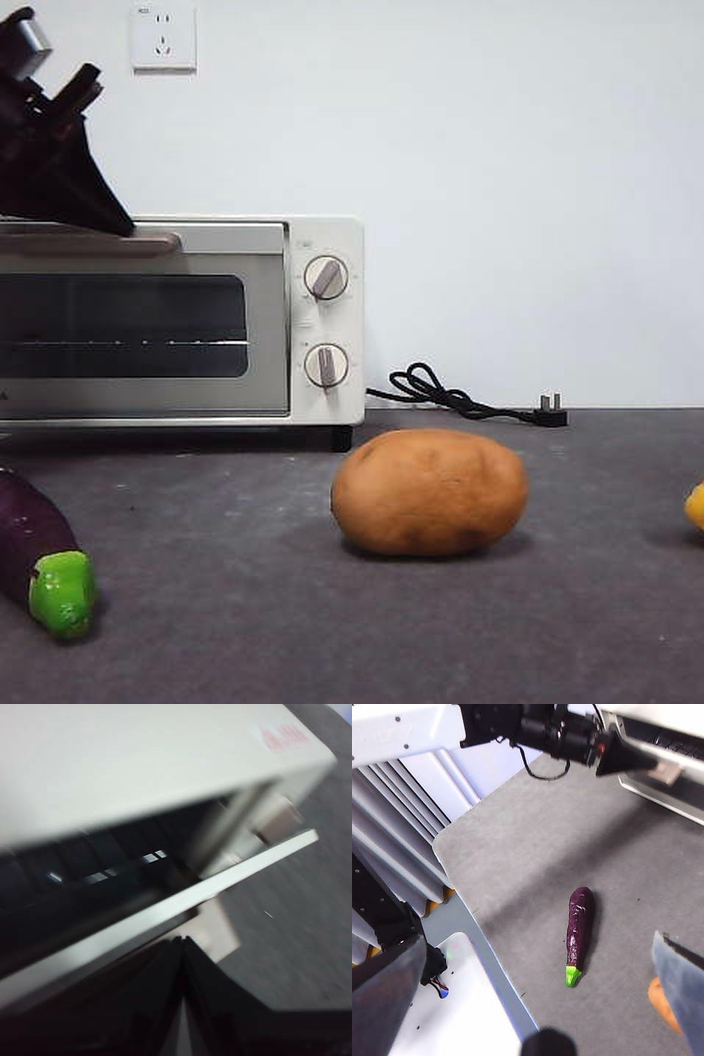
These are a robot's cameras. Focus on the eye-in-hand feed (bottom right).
[INFO] the eggplant at x=579, y=924 width: 4.2 cm
[INFO] true length of the eggplant at x=579, y=924: 15.9 cm
[INFO] the eggplant at x=579, y=924 depth (from camera): 53.1 cm
